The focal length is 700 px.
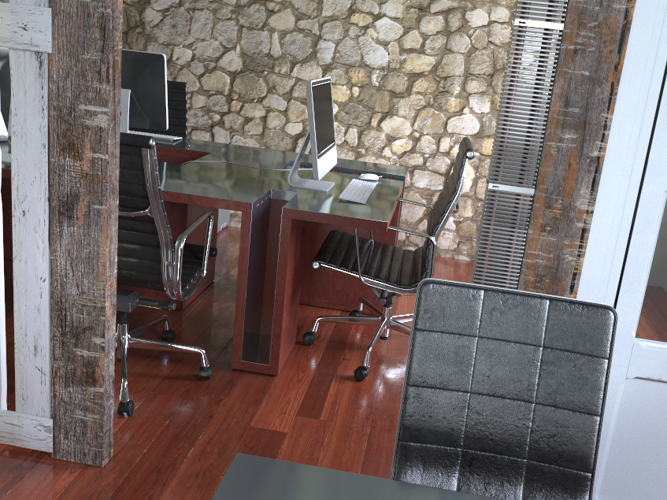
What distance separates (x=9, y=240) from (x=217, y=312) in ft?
4.36

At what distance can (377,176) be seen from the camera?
346 centimetres

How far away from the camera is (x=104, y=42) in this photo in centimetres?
189

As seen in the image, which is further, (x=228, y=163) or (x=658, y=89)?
(x=228, y=163)

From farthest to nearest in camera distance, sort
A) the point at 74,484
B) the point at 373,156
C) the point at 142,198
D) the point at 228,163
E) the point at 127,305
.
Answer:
the point at 373,156 > the point at 228,163 > the point at 127,305 > the point at 142,198 > the point at 74,484

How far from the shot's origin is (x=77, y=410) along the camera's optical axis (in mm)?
2239

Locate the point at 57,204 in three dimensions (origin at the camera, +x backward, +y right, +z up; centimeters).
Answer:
(-205, -80, 13)

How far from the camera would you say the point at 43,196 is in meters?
2.06

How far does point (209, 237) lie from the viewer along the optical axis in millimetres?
2804

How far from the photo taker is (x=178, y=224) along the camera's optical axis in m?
3.41

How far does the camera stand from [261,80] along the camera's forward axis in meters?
4.73

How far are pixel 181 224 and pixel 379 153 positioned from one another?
1788mm

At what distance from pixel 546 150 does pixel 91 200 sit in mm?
1272

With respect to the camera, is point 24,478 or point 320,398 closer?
point 24,478

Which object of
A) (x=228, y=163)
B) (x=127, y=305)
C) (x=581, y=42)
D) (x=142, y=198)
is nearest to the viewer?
(x=581, y=42)

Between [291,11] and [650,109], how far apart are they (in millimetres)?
3364

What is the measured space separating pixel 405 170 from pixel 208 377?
1627mm

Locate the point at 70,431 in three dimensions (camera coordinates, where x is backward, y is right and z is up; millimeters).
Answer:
(-2265, -831, -574)

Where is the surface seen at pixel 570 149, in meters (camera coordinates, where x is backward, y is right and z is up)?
(-1.68, 0.58, 0.25)

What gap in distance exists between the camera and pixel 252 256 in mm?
2895

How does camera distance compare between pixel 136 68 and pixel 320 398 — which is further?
pixel 136 68

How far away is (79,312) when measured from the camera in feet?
7.02

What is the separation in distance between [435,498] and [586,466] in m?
0.45
